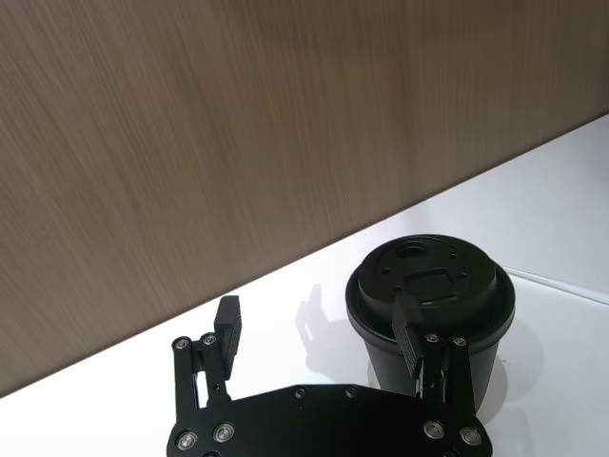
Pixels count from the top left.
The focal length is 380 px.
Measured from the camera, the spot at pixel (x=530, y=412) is 0.21m away.
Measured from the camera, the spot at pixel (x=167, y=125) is 0.30m away.
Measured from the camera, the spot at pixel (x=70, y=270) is 0.31m away.
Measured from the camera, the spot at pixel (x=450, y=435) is 0.10m away.
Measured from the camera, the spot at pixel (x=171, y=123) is 0.30m away.
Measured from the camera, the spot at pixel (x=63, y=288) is 0.31m away.
